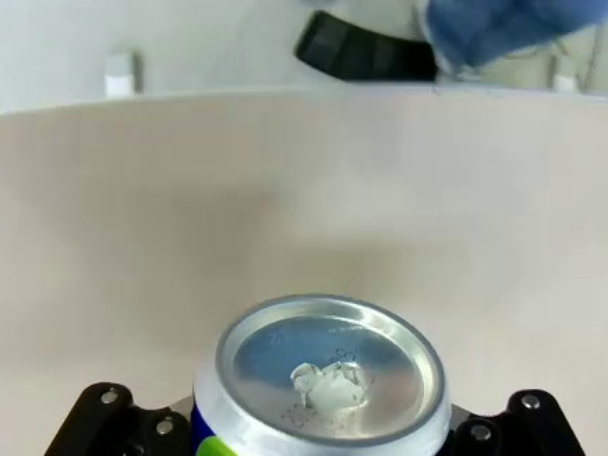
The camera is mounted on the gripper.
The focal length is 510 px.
Which one is less deep in the scene, the point at (28, 452) or the point at (156, 0)? Format: JSON
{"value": "point at (28, 452)"}
How far back from the lens is the point at (412, 366), in cm? Format: JSON
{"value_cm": 11.3}
Nearer to camera: the point at (536, 76), or the point at (492, 299)? Format: JSON
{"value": "point at (492, 299)"}
